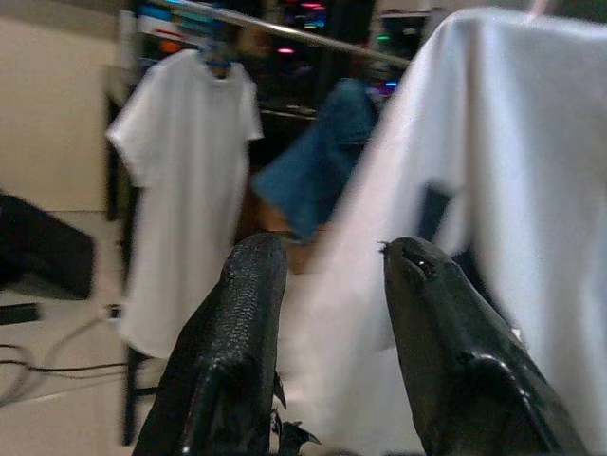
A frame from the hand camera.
Prompt: Give the depth of the point at column 387, row 265 relative to the camera. Measure in mm.
Response: 98 mm

Prompt: Give the depth of the point at column 241, row 324 relative to the camera. Measure in mm.
Response: 62 mm

Prompt: Give the depth of the point at column 432, row 443 relative to the camera. Measure in mm.
Response: 67 mm

Prompt: Give the depth of the point at column 468, row 319 relative to the camera. Measure in mm.
Response: 65 mm

Prompt: Give the depth of the point at column 185, row 136 relative to the camera. Measure in mm.
Response: 723 mm

Prompt: Give the depth of the point at column 435, row 301 relative to the camera. Measure in mm.
Response: 70 mm

Prompt: How far is the point at column 38, row 438 from where the picture was taken? Measure in mm.
Response: 786 mm

Prompt: What's the distance between the point at column 387, row 265 and the point at column 435, row 301? Measure in mm.
Response: 29 mm

